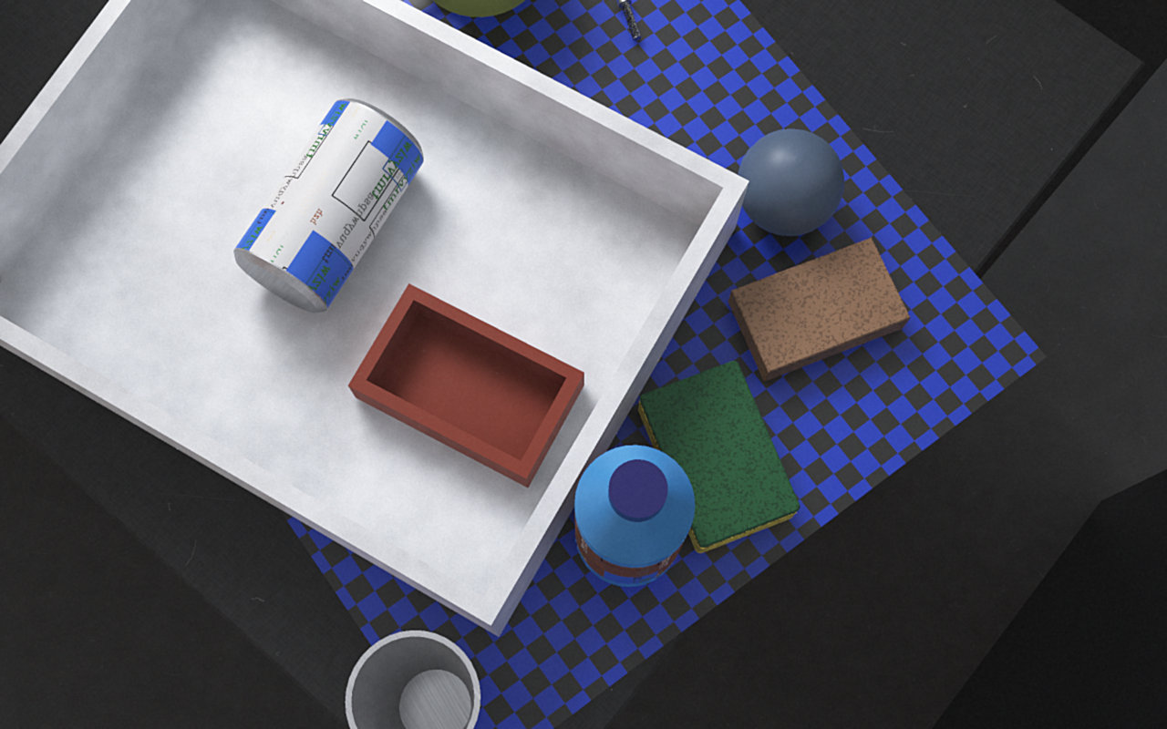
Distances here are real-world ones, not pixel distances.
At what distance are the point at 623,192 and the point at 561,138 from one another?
0.054m

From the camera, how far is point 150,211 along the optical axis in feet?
2.870

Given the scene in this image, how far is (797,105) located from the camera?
900 mm

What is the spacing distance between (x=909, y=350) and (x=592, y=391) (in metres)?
0.202

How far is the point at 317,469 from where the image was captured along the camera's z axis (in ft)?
2.717

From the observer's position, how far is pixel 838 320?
0.835 m

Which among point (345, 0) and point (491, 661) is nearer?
point (491, 661)

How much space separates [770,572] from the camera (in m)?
1.527

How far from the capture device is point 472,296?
859 millimetres

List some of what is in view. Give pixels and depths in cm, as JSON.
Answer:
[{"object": "bolt", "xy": [629, 18], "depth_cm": 91.0}, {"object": "sponge", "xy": [720, 454], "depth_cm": 80.4}]

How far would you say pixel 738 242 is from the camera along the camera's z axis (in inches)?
34.37

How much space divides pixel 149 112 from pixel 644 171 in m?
0.332

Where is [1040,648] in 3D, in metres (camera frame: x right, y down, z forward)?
(0.442, 0.275, 1.307)

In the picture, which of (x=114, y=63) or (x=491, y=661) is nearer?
(x=491, y=661)

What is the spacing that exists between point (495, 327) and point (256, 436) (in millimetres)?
163

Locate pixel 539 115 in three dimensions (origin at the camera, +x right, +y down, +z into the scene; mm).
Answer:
(-28, -157, 851)

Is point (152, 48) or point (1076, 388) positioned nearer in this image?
point (152, 48)

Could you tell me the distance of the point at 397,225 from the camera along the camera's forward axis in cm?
87.3
